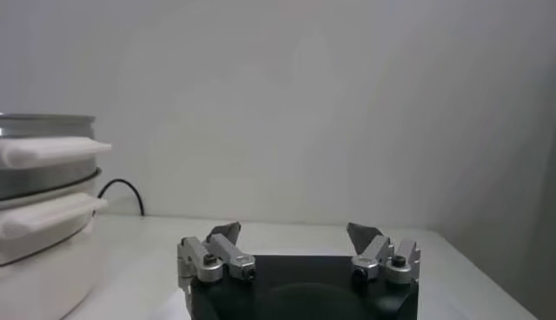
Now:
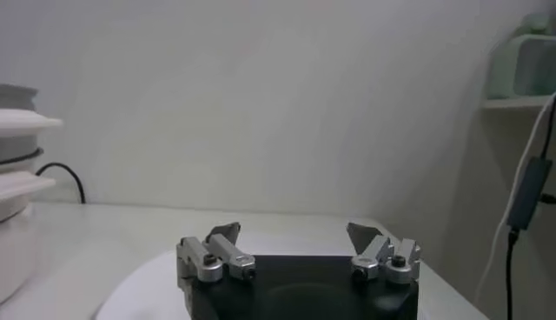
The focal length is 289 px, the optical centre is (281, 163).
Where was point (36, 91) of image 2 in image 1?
[93, 118]
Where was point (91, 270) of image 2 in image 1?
[144, 283]
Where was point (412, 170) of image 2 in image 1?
[478, 175]
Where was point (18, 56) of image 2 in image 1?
[87, 85]
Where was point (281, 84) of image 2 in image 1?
[324, 91]
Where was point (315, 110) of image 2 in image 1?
[363, 115]
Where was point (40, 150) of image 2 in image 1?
[99, 171]
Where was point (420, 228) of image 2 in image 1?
[492, 241]
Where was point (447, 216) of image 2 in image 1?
[528, 228]
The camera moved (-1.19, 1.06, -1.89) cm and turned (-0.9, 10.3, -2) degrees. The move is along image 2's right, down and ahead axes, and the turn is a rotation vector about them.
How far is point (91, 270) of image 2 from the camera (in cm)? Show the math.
Same point in image 1: (144, 283)
Lens distortion: small
Without the rotation = (144, 283) rotated by (0.9, -10.3, 2) degrees = (70, 285)
Parallax in x = 70 − 91 = -21 px
Pixels from centre = 70 − 281 = -211 px
Depth = (focal length × move right − pixels from centre × move ahead) / parallax = (289 × (-1.19) − (-211) × (-1.89)) / (-21) = (-343.91 − 398.79) / (-21) = -742.7 / (-21) = 35.4 cm
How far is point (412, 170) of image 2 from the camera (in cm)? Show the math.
Same point in image 1: (478, 175)
Lens distortion: small
Without the rotation = (478, 175) rotated by (0.9, -10.3, 2) degrees = (409, 175)
Parallax in y = 175 − 170 = 5 px, too small to triangulate
Estimated depth ≈ 64.2 cm
